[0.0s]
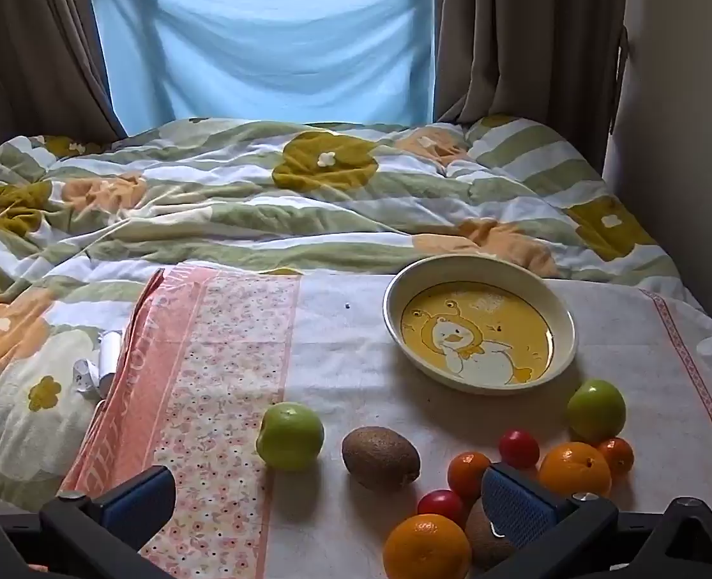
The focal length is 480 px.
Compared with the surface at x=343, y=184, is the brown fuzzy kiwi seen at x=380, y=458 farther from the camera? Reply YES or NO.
NO
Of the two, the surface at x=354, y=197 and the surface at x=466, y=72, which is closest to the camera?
The surface at x=354, y=197
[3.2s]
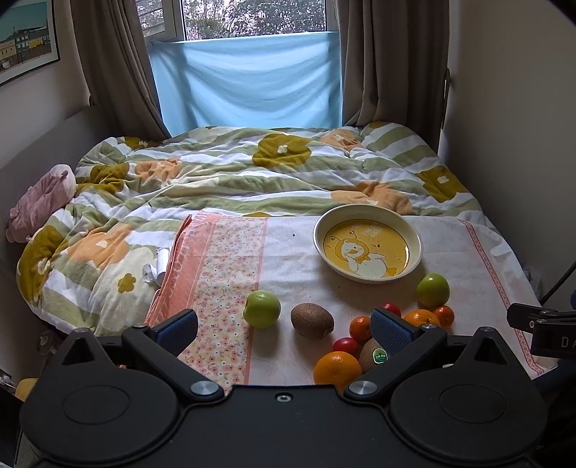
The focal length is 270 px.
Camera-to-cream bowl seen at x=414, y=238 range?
46.0 cm
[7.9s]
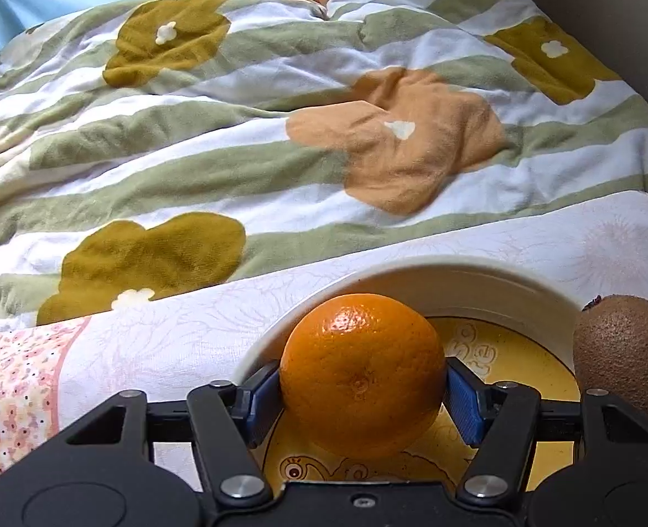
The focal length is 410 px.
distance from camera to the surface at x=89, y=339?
22.1 cm
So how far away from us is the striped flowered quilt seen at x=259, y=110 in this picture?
55.6 cm
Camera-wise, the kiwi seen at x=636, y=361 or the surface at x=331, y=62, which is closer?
The kiwi seen at x=636, y=361
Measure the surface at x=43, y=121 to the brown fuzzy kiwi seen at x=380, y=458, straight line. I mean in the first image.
169.9 cm
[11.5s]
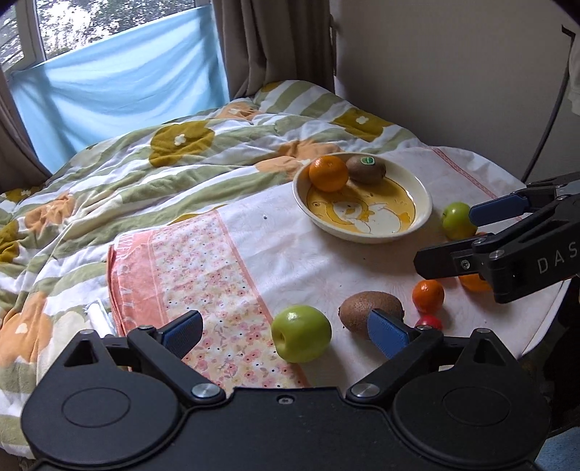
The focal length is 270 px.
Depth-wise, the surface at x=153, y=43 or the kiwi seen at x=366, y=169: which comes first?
The kiwi seen at x=366, y=169
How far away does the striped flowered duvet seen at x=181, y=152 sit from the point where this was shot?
84.8 cm
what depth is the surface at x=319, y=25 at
106.3 cm
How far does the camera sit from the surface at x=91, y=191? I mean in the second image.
91.8 cm
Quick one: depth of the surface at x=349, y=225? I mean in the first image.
98.2 cm
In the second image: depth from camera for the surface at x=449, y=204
83.2 cm
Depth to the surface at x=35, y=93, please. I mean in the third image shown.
63.5 cm
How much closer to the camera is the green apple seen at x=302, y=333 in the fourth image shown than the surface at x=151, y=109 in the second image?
111.4 cm
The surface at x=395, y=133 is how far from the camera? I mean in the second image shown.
113.5 cm
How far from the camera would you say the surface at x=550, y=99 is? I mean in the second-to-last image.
53.7 cm
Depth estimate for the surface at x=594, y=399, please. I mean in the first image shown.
36.5 cm
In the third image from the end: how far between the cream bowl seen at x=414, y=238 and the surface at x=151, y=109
161.2 cm
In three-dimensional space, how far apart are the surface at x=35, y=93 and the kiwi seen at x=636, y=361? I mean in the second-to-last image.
95.4 cm
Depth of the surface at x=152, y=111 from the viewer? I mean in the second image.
134.9 cm
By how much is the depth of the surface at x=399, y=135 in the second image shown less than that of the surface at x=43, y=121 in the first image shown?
24.4 cm
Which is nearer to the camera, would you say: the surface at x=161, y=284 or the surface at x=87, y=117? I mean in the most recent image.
The surface at x=161, y=284
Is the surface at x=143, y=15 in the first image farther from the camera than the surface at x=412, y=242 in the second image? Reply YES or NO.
YES
